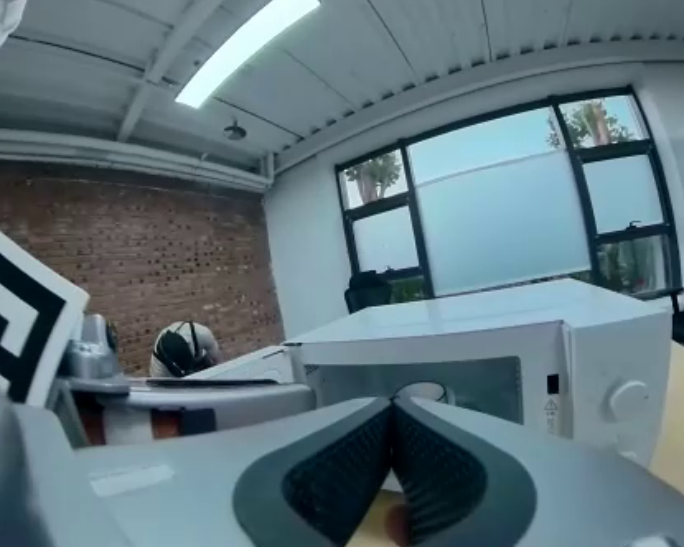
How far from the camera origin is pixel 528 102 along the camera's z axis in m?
1.765

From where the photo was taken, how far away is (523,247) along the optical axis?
1.966m

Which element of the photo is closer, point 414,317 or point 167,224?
point 414,317

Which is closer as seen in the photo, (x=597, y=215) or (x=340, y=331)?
(x=340, y=331)

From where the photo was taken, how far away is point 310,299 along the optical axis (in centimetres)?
330.2

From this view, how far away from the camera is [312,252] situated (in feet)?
10.626

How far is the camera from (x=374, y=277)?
2.516m

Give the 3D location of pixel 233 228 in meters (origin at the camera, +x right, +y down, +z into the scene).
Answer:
(-1.412, -0.580, 3.191)

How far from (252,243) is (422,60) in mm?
2888

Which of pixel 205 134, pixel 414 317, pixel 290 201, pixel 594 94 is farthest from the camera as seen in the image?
pixel 290 201

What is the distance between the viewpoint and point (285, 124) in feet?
8.630

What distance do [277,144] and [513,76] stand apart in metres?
2.740

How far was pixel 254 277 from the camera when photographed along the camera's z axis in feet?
10.977

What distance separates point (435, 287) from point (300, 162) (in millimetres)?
2370

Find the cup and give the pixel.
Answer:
(419, 392)

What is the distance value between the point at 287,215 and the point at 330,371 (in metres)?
3.248

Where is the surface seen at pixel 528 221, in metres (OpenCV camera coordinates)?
(1.742, -0.520, 1.922)

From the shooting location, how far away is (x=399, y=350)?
0.261 meters
